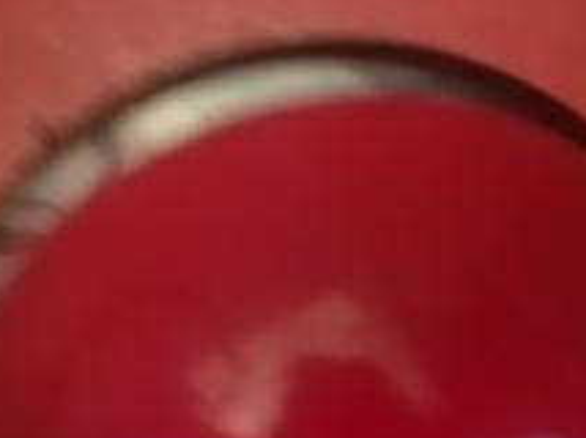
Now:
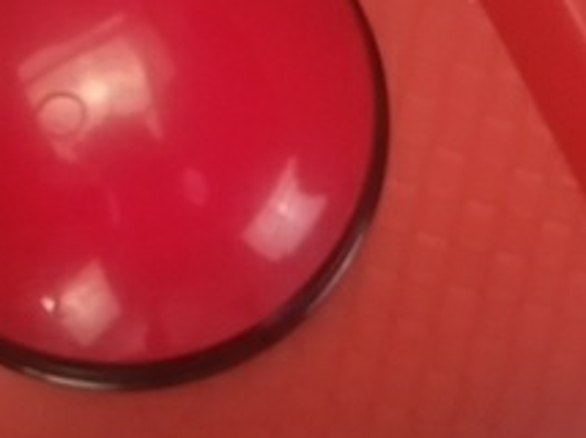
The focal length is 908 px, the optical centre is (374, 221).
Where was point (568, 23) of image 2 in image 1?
out of view
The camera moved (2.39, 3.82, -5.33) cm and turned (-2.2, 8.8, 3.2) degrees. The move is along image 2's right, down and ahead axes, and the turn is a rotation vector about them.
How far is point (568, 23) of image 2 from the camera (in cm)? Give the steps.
Same point in image 1: out of view, so can't triangulate
Depth by eye: about 15.9 cm
